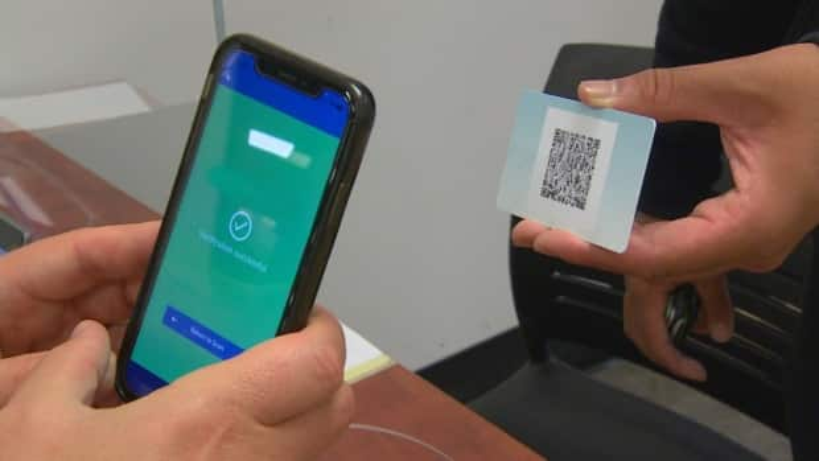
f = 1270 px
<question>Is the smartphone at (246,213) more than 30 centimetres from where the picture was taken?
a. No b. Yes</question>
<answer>b.</answer>
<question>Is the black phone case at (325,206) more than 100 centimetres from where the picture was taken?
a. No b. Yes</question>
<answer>a.</answer>
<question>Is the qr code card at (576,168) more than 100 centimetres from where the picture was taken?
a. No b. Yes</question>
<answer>a.</answer>
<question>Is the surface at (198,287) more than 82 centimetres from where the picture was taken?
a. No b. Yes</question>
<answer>a.</answer>
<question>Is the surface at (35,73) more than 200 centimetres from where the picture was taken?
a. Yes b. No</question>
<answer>b.</answer>
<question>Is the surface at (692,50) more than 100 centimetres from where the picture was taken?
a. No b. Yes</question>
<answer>a.</answer>
